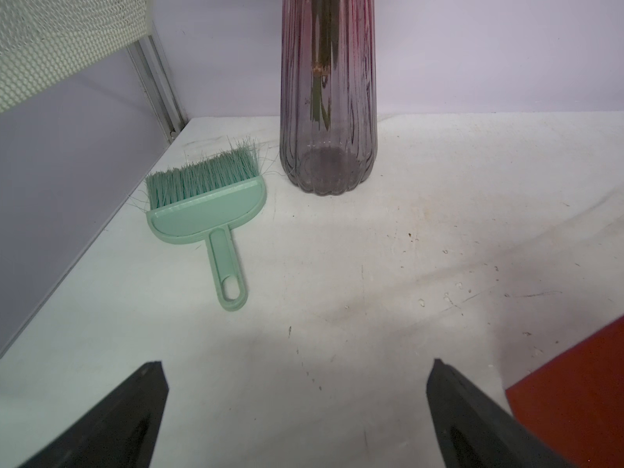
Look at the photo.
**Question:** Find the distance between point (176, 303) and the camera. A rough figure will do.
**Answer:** Roughly 20cm.

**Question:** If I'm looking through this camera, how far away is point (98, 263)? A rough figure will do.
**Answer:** Roughly 24cm.

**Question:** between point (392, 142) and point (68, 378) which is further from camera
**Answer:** Point (392, 142).

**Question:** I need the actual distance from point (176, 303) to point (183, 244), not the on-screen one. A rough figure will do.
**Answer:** Roughly 6cm.

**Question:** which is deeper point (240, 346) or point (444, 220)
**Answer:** Point (444, 220).

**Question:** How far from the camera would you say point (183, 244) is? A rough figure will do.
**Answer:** Roughly 24cm.

